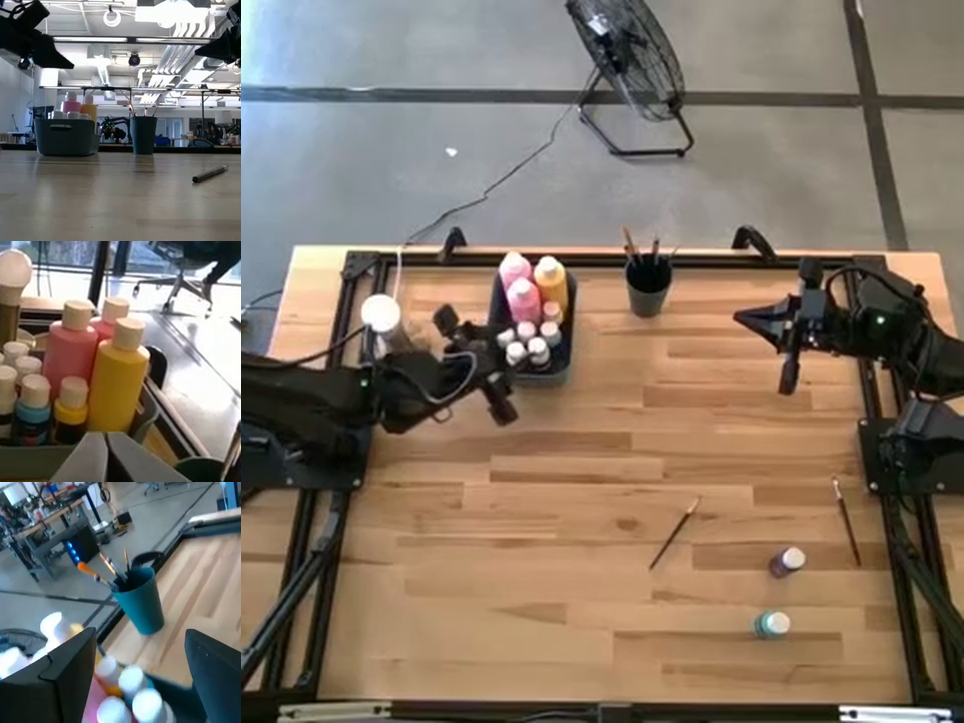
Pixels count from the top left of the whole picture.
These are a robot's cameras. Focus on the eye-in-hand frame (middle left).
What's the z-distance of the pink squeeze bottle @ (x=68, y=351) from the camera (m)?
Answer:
Approx. 0.425 m.
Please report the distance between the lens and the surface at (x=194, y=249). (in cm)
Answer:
Approx. 288.2 cm.
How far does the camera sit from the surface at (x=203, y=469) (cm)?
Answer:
Approx. 34.8 cm.
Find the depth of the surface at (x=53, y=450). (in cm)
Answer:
Approx. 40.9 cm.
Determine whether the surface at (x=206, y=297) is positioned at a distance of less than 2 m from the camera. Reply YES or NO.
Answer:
NO.
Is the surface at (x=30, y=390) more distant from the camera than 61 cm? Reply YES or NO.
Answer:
NO.
